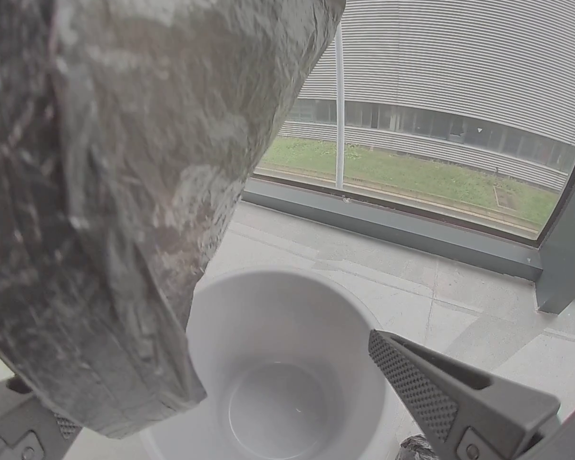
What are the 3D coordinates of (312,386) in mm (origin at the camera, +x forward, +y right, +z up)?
(359, 46, -243)

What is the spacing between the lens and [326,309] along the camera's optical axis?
26.4cm

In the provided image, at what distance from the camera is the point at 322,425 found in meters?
0.313

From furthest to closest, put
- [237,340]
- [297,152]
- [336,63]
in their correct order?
[297,152], [336,63], [237,340]

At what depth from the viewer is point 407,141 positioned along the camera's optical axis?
51.1 cm

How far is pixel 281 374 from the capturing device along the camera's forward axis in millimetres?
368

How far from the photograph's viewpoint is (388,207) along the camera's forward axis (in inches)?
24.50

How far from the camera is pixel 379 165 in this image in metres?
0.581

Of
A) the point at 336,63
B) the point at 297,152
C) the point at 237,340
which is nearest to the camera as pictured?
the point at 237,340

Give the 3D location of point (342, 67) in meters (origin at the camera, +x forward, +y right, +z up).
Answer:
(0.467, 0.127, 0.339)

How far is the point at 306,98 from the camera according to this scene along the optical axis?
551 millimetres

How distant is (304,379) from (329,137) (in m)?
0.518

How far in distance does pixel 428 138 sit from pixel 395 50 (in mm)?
191

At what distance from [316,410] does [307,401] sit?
20mm

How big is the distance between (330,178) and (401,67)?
32.7 centimetres

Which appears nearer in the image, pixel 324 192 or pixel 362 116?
pixel 362 116

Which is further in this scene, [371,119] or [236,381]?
[371,119]

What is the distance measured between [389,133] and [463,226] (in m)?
0.284

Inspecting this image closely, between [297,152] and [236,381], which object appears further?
[297,152]

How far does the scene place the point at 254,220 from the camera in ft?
2.292

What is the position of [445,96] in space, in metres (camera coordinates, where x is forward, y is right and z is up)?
(0.413, 0.321, 0.250)

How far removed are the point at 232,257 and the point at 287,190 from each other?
0.820 feet

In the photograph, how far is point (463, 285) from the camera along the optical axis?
0.487 m
